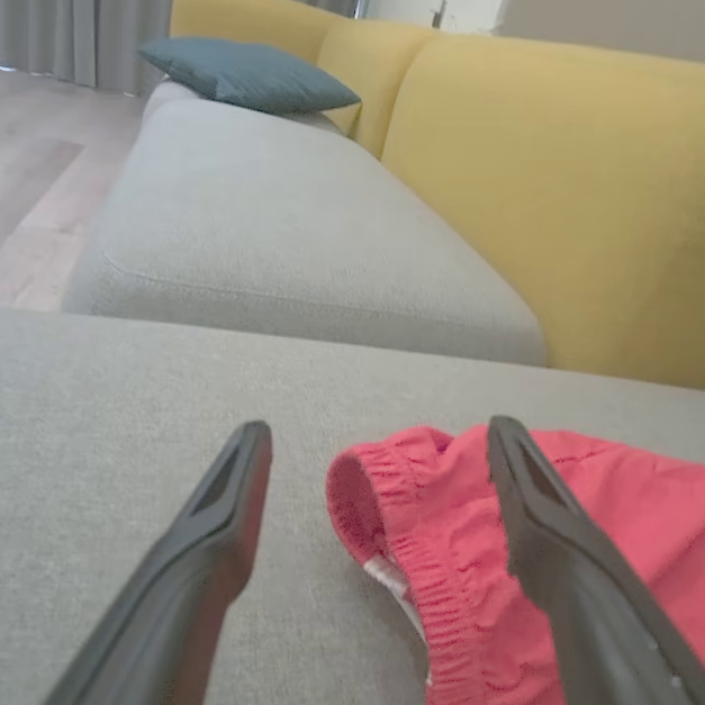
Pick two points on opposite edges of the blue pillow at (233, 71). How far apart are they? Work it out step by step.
Actual size ≈ 65.2 cm
Edge pixels: (139, 50), (359, 99)
Size in the image = √((359 − 139)² + (99 − 50)²) = 225 px
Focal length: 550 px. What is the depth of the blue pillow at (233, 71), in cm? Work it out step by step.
Distance from the camera = focal length × actual size ÷ size in the image = 550 × 65.2 ÷ 225 = 159.4 cm
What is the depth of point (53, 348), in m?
0.325
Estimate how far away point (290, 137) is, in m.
1.160
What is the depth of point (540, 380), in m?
0.465
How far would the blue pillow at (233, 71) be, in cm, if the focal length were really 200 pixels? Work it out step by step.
Distance from the camera = focal length × actual size ÷ size in the image = 200 × 65.2 ÷ 225 = 58.0 cm
